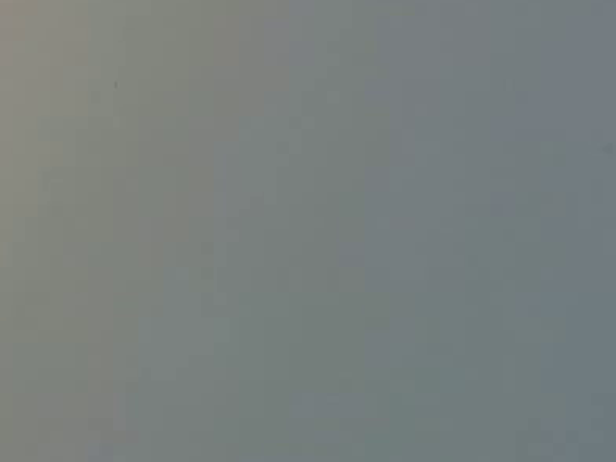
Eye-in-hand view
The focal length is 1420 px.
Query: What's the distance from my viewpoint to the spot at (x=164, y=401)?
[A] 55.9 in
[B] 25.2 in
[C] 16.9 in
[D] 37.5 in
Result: [B]
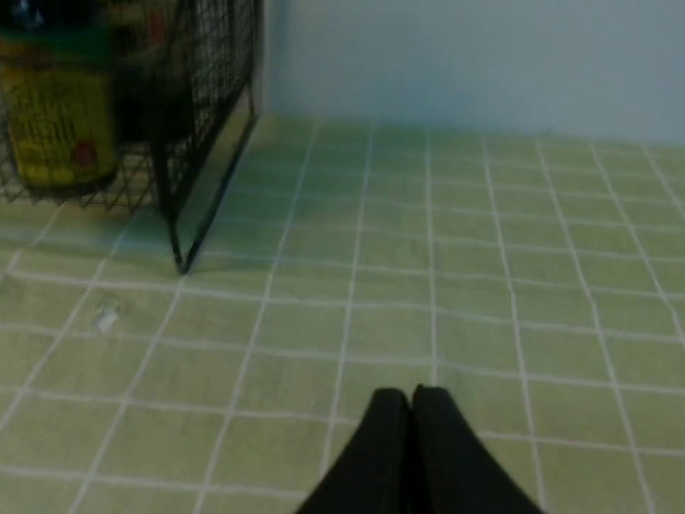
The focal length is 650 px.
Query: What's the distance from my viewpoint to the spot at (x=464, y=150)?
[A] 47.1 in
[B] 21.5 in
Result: [B]
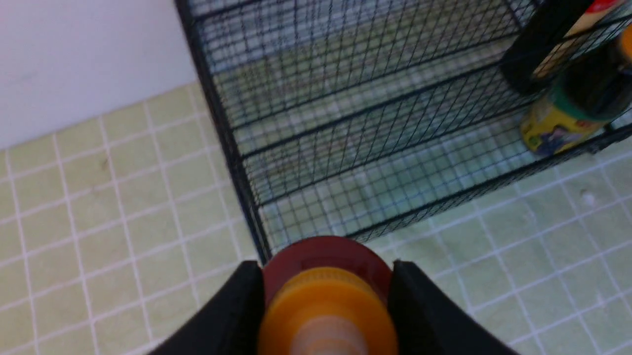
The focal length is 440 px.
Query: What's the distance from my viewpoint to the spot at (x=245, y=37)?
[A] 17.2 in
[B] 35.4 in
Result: [A]
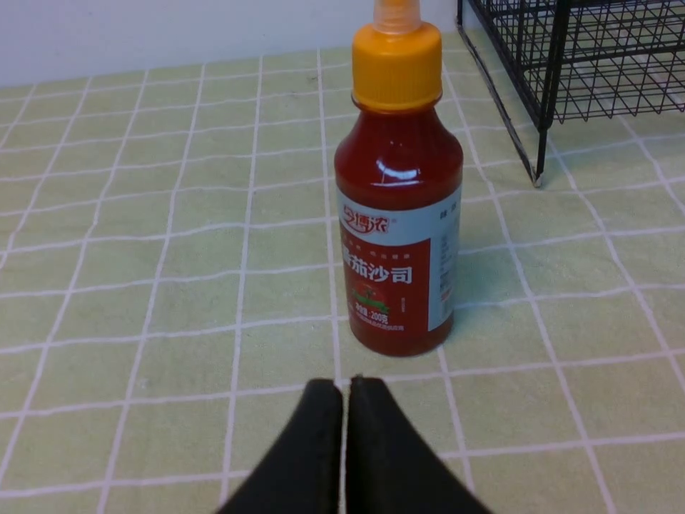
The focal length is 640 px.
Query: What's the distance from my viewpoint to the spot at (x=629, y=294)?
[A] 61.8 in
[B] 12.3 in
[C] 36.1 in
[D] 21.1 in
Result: [B]
